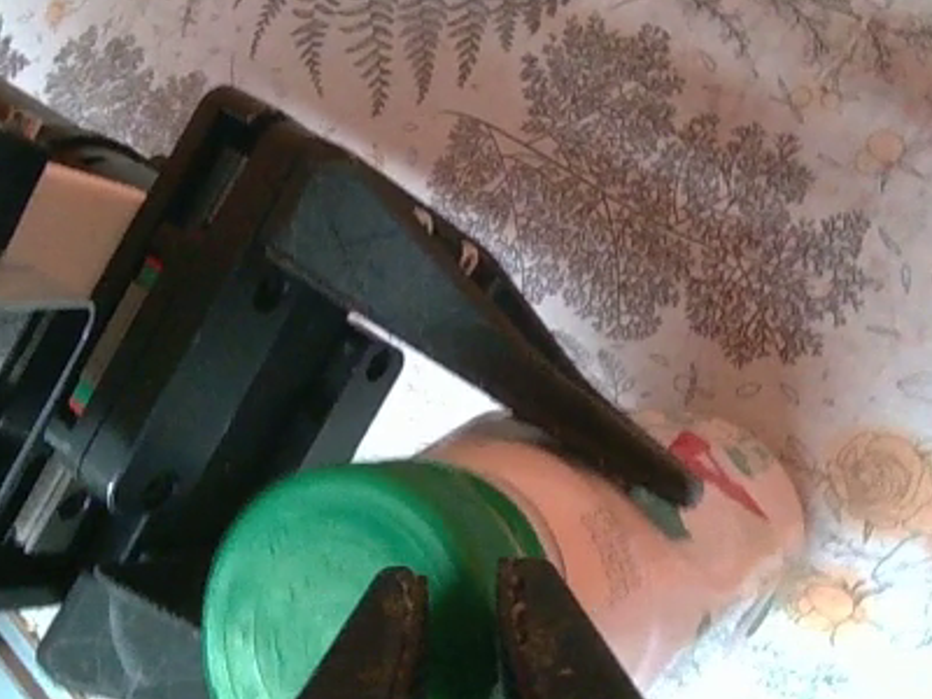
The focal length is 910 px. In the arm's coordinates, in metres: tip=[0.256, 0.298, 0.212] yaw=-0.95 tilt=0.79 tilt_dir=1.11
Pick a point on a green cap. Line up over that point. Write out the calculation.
Green cap: at (306, 551)
Spot straight below the gripper: (473, 605)
Gap right in the picture ≈ -0.020 m
Gap up in the picture ≈ 0.005 m
Picture right, in the arm's axes = (cos(yaw), sin(yaw)) = (cos(-0.95), sin(-0.95)) = (0.582, -0.813)
Picture up, in the arm's axes = (-sin(yaw), cos(yaw)) = (0.813, 0.582)
Move = gap right * picture right + gap up * picture up = -0.020 * (0.582, -0.813) + 0.005 * (0.813, 0.582) = (-0.008, 0.019) m
New position = tip + move = (0.256, 0.298) + (-0.008, 0.019) = (0.248, 0.317) m
Length of the move = sqrt((-0.008)^2 + 0.019^2) = 0.021 m
Already lined up (within 0.02 m)? 0.021 >= 0.02, so no
